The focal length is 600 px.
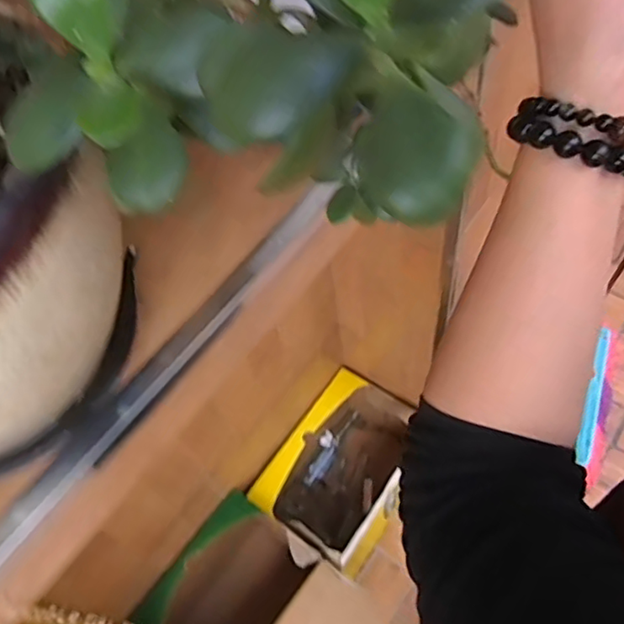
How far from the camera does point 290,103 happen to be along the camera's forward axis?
168mm

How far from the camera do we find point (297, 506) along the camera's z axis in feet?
4.378

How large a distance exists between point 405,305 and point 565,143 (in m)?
0.795

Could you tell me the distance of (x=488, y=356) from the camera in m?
0.290

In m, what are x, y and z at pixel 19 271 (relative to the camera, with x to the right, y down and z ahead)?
(-0.117, -0.016, 0.242)

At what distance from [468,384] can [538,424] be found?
0.121 ft

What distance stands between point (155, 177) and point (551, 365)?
0.651 feet

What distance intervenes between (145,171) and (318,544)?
99.6cm

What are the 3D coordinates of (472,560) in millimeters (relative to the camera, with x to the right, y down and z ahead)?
(71, 110, 263)

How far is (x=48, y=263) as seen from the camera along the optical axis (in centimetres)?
25.5

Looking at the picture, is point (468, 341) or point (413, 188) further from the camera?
point (468, 341)

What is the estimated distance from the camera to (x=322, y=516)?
52.87 inches

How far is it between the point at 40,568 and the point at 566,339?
348 millimetres

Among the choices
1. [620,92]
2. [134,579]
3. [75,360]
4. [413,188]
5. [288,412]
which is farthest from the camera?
[288,412]

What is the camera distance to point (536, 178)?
27.9 centimetres

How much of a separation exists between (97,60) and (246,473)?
104.0 centimetres

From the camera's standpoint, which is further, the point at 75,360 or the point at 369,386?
the point at 369,386

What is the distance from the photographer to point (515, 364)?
28.6 centimetres

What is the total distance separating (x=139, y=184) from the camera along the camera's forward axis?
0.192m

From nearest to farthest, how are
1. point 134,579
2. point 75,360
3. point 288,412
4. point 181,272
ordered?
point 75,360
point 181,272
point 134,579
point 288,412

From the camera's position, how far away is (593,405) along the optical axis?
1.265 m

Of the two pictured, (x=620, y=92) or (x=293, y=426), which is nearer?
(x=620, y=92)

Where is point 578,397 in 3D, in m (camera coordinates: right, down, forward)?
(0.128, 0.041, 0.287)
